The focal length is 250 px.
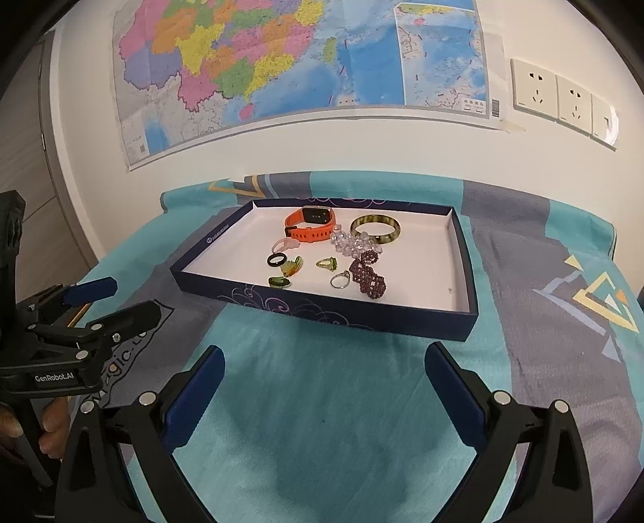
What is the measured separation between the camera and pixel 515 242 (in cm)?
24.8

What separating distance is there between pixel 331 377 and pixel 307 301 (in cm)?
6.1

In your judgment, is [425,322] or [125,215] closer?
[425,322]

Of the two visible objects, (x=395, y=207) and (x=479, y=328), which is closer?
(x=479, y=328)

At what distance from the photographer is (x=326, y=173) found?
15.63 inches

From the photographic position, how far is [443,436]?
0.11 meters

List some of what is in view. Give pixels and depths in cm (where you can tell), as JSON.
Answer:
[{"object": "orange watch", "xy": [310, 227]}, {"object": "bedspread", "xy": [322, 423], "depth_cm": 13.5}, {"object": "navy tray", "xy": [322, 312], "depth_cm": 19.1}, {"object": "purple bracelet", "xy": [368, 280]}, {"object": "bangle", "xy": [375, 229]}]

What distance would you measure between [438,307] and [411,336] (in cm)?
4.2

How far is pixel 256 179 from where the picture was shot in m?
0.44

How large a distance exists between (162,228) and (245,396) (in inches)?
17.53

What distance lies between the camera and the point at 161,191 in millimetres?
562

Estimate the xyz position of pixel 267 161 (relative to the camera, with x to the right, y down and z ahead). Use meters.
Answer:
(-0.107, -0.222, 0.426)

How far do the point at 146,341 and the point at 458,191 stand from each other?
460 millimetres

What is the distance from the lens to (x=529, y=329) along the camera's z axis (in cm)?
15.6

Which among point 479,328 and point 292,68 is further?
point 292,68

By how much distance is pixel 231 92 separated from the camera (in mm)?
347

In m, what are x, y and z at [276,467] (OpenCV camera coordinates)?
(-0.028, 0.113, 0.113)

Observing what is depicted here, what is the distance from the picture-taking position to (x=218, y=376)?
100 millimetres
